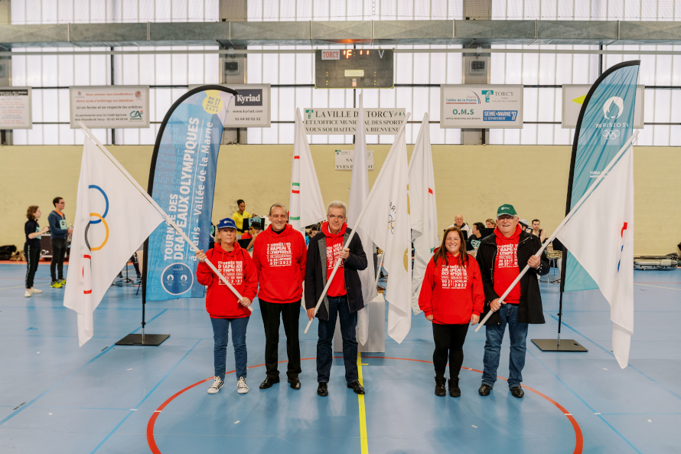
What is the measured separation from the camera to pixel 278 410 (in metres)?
3.96

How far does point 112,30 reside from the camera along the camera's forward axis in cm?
1267

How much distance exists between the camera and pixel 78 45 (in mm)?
13125

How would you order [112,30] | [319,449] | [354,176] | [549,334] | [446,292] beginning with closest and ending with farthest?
[319,449] < [446,292] < [354,176] < [549,334] < [112,30]

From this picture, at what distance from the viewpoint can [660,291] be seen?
9.74 metres

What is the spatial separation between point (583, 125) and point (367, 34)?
8359 millimetres

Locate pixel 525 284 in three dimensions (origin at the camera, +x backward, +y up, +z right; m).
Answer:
(-4.21, -0.55, 1.77)

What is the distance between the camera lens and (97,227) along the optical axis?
4.26 meters

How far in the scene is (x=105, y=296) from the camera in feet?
29.5

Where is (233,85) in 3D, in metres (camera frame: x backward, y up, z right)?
(-11.80, 3.80, -2.86)

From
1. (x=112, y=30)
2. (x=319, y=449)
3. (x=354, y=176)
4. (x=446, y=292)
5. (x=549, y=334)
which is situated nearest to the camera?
(x=319, y=449)

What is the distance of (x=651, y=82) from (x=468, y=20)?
6.60m

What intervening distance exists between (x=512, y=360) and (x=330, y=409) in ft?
6.09

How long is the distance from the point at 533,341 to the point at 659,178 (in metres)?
11.3

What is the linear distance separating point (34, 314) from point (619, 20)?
52.4ft

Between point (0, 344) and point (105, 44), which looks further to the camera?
point (105, 44)

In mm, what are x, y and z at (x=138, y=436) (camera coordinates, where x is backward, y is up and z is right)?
(-3520, -1672, -1614)

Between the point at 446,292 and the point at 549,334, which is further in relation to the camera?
the point at 549,334

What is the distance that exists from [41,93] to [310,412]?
15.6m

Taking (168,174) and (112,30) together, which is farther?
(112,30)

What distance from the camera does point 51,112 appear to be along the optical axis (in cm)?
1457

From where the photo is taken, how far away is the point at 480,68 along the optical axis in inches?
542

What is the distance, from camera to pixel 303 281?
179 inches
